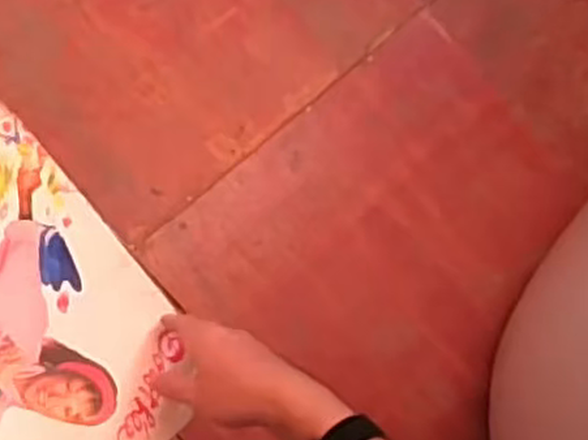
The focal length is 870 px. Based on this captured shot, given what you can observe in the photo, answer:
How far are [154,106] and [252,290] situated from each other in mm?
392

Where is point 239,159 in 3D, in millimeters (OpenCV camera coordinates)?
(-107, -112, 1665)

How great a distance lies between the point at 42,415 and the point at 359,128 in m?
1.157

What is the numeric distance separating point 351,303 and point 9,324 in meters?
1.022

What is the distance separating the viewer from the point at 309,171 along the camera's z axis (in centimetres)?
169.6

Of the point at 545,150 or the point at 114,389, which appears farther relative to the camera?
the point at 545,150

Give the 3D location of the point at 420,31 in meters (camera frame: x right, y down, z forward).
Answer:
(0.234, -0.355, 1.768)

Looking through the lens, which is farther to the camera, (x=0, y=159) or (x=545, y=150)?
(x=545, y=150)

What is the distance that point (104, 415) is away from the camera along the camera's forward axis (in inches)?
27.11

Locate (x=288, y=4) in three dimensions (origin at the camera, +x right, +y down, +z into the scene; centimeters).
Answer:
(-1.7, -40.8, 173.4)

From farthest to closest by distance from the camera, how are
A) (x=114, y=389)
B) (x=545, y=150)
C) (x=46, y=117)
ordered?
1. (x=545, y=150)
2. (x=46, y=117)
3. (x=114, y=389)

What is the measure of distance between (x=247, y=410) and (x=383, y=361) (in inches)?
40.18

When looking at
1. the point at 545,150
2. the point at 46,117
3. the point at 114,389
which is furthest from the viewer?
the point at 545,150

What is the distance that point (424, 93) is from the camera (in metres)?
1.758

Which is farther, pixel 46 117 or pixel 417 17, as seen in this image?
pixel 417 17

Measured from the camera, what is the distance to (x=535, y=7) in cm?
181.5

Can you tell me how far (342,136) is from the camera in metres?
1.719

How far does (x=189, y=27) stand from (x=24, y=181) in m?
0.997

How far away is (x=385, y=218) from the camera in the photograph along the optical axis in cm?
169.8

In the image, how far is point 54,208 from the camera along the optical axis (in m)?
0.755

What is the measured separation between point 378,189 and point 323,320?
274 millimetres

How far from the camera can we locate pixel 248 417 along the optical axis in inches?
23.82

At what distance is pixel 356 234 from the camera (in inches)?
66.30
